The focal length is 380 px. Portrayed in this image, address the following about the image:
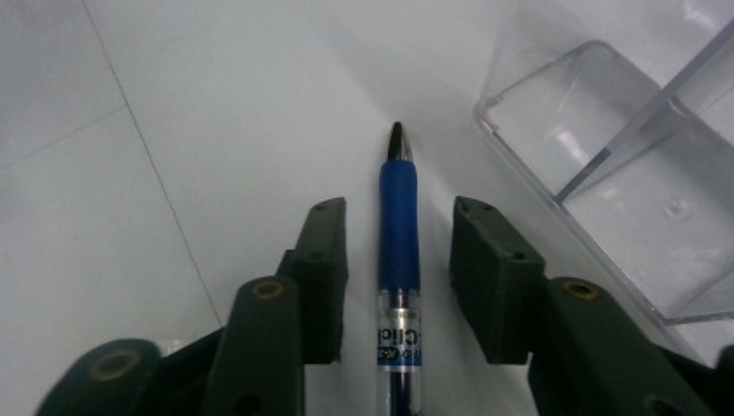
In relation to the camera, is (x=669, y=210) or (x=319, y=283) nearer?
(x=319, y=283)

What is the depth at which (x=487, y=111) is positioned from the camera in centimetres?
12.8

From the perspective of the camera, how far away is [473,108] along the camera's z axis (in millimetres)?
129

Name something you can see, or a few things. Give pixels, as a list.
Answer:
- clear divided box (624, 174)

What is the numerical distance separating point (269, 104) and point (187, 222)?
0.05 meters

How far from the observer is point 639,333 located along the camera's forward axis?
5.7cm

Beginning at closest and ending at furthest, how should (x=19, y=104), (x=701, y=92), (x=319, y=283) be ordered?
(x=319, y=283), (x=701, y=92), (x=19, y=104)

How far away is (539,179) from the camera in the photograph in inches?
4.60

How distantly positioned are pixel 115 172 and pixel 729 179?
0.20 meters

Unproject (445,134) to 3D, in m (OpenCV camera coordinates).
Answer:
(0.027, -0.024, 0.126)

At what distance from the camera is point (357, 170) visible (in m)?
0.12

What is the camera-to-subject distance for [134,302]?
114mm

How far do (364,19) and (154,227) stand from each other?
0.11m

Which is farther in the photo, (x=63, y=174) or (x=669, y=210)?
(x=63, y=174)

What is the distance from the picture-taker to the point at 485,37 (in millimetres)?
140

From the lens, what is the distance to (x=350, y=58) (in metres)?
0.14

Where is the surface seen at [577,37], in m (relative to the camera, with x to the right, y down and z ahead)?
(0.077, -0.062, 0.137)

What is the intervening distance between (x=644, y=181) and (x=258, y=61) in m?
0.14
